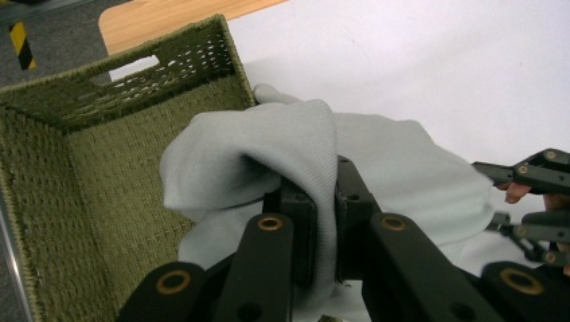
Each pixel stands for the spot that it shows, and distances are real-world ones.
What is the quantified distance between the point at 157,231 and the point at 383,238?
37.8 centimetres

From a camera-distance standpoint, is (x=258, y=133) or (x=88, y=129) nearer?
(x=258, y=133)

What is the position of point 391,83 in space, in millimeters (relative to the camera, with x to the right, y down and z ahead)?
(159, -116, 434)

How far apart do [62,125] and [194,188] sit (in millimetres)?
386

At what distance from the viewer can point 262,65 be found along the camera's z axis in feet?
1.409

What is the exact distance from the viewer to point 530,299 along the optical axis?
5.2 cm

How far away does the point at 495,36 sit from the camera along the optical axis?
0.451 m

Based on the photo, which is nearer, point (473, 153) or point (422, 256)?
point (422, 256)

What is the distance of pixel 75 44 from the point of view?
109.1cm

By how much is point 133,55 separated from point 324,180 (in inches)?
12.33

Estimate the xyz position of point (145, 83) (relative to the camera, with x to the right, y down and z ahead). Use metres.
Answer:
(-0.177, -0.099, 0.369)

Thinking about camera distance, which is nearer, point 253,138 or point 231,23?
point 253,138

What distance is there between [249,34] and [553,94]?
470mm

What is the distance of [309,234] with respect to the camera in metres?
0.083

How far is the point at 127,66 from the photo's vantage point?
0.418 m

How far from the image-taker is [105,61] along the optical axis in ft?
1.024

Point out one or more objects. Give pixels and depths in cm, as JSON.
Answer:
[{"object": "basket", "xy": [59, 201], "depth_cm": 34.0}, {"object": "cloth", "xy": [269, 161], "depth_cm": 8.8}]

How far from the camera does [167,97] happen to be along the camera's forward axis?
409mm
